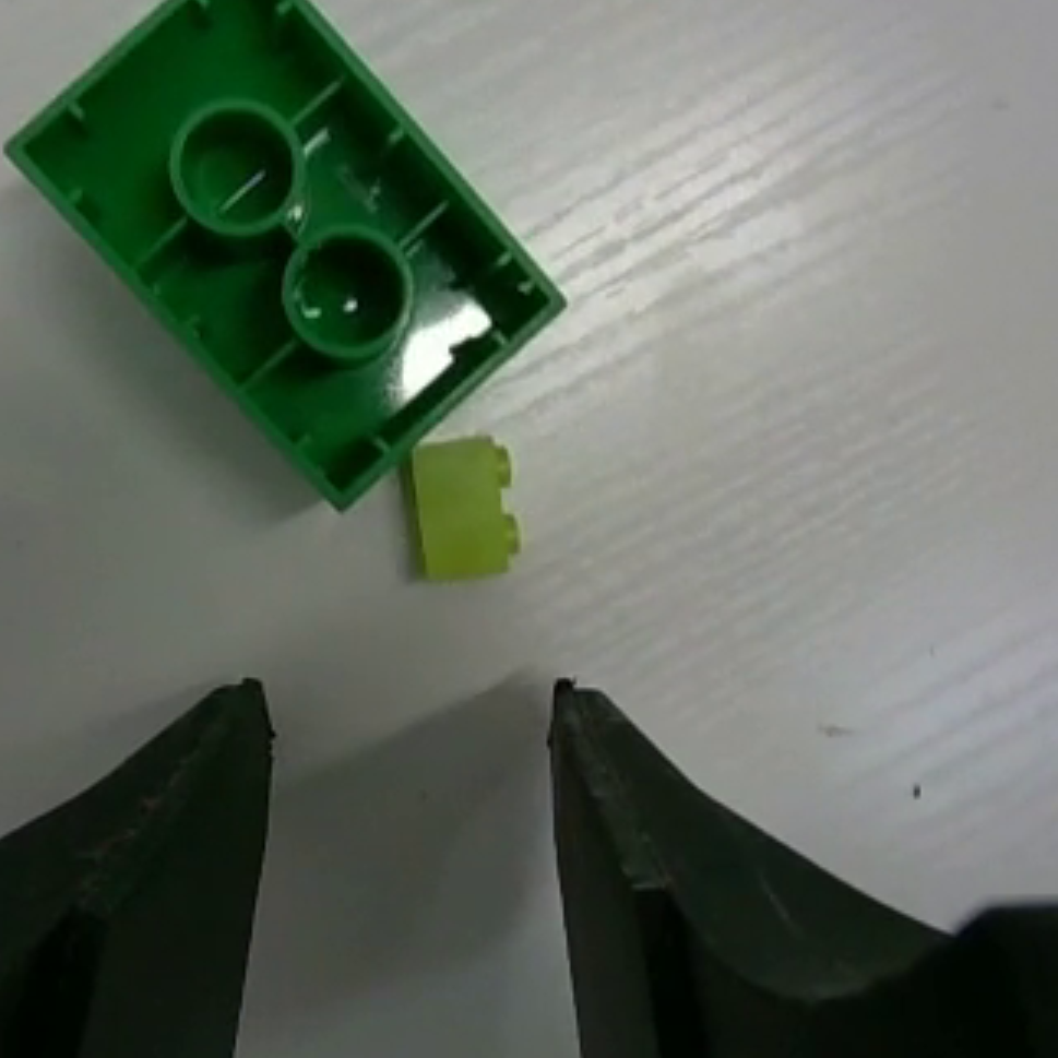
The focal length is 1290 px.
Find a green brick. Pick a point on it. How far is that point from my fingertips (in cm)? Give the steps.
Where the fingertips would meet: pixel (402, 715), depth ≈ 14.9 cm
Green brick: pixel (234, 162), depth ≈ 12.7 cm
Forward = object depth - fingertip depth = 12.7 - 14.9 = -2.2 cm
Right of the fingertips ≈ -1.6 cm
Down from the fingertips ≈ -5.8 cm
Straight-line distance = √(forward² + right² + down²) = √((-2.2)² + (-1.6)² + (-5.8)²) = 6.4 cm
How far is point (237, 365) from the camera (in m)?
0.132
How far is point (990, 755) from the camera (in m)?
0.164
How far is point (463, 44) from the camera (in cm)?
14.5
